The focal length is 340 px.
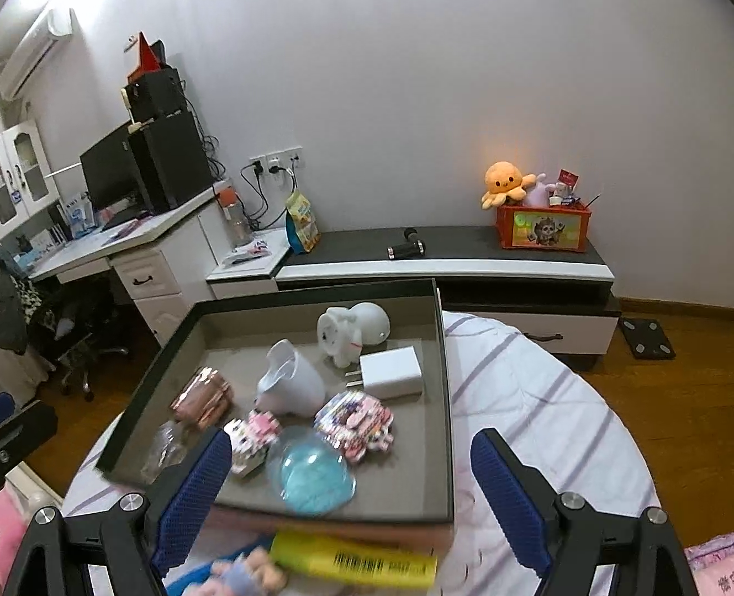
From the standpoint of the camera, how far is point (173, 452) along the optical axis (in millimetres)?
246

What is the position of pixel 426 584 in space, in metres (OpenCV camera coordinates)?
(0.036, 0.157, 0.138)

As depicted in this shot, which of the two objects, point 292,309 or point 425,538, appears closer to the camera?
point 425,538

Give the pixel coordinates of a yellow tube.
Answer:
[355, 562]

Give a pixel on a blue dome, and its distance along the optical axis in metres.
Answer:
(312,477), 0.219 metres

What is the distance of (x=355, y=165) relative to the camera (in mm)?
1259

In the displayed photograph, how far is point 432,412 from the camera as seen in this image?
26.3 centimetres

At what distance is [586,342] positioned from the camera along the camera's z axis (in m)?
1.030

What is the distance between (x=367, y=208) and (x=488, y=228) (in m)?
0.485

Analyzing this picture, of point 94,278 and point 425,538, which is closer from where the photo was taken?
point 425,538

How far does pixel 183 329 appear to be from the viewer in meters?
0.341

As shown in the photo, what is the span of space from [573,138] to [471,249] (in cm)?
62.4

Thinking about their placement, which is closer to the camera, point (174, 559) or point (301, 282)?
point (174, 559)

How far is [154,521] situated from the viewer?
53mm

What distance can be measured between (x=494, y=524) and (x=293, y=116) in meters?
1.370

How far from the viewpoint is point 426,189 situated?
1259mm

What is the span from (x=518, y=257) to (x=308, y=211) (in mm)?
803

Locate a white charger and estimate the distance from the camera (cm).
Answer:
(390, 375), 27.4 cm

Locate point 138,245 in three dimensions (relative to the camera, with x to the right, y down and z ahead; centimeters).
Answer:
(-80.0, -21.1, 100.4)

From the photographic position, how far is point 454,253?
1112mm

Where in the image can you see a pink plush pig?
(223, 592)
